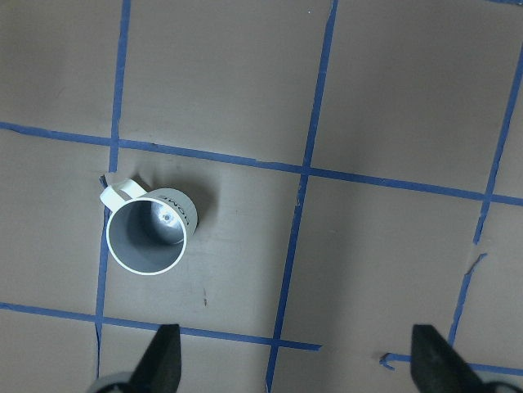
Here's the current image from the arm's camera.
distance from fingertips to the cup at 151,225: 366 mm.
